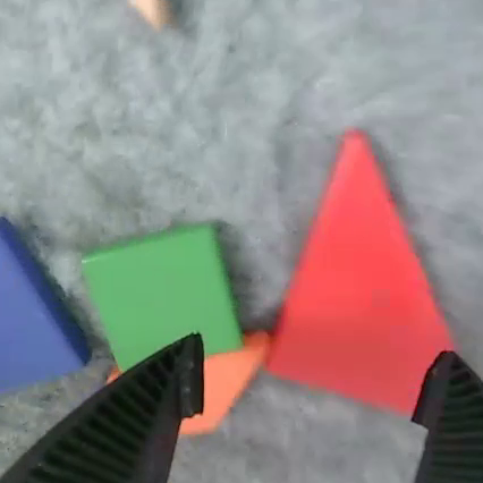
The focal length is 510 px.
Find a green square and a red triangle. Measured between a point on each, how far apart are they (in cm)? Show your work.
Green square: pixel (161, 291), depth ≈ 14.0 cm
Red triangle: pixel (356, 294), depth ≈ 14.2 cm
Offset in the image plane ≈ 5.4 cm
Depth offset = 14.2 - 14.0 = 0.2 cm
Distance = √(offset in the image plane² + depth offset²) = √(5.4² + 0.2²) = 5.4 cm
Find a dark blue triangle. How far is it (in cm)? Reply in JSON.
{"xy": [17, 321], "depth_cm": 14.9}
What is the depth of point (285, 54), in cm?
12.0
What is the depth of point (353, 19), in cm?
11.6
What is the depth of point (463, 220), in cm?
13.6
